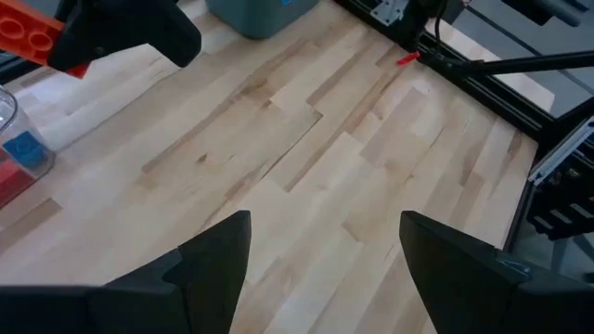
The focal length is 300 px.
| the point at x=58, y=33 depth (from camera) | 224 mm |
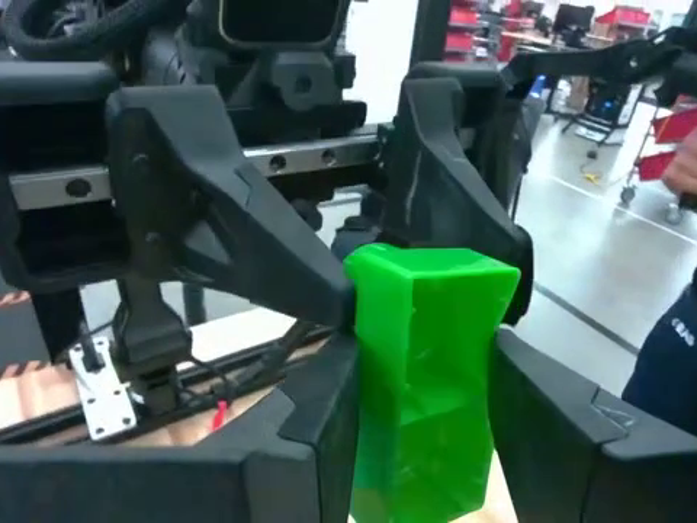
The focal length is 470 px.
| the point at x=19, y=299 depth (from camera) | 835 mm |
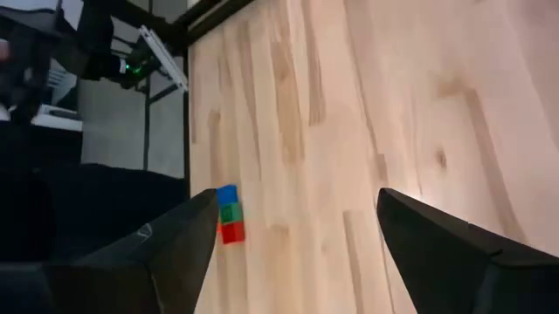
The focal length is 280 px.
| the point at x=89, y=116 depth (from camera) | 3478 mm |
